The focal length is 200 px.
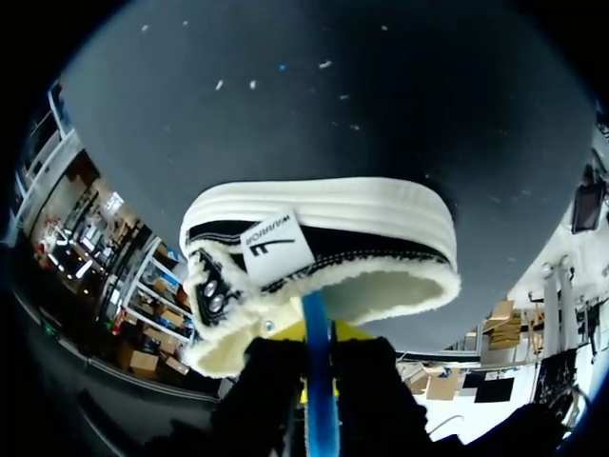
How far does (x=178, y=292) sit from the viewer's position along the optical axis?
2280mm

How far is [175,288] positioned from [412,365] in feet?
9.506

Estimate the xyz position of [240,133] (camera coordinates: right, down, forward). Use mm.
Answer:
(-47, -66, 101)

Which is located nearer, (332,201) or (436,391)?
(332,201)

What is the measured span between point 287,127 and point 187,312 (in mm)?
3025

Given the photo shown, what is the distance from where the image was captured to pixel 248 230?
111 mm

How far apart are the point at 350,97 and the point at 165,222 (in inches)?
14.09

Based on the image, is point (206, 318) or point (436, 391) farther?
point (436, 391)

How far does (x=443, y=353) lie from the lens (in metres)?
0.944

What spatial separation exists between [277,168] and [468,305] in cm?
25.4

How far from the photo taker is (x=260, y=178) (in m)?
0.129

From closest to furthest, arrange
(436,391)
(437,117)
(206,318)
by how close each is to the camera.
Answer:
1. (437,117)
2. (206,318)
3. (436,391)

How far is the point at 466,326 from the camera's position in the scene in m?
0.244

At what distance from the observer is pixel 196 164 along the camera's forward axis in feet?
0.437

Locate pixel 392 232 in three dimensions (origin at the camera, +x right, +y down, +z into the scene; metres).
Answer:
(0.034, -0.005, 0.085)

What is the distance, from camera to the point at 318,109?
7.8 cm

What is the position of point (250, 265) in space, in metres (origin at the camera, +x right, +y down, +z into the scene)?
(-0.035, 0.011, 0.100)

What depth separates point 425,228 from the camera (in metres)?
0.083

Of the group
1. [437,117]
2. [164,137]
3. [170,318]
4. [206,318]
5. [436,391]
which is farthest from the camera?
[170,318]

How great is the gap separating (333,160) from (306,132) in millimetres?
21

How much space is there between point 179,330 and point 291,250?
10.329 feet

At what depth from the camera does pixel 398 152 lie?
3.33 inches

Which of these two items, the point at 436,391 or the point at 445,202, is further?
the point at 436,391
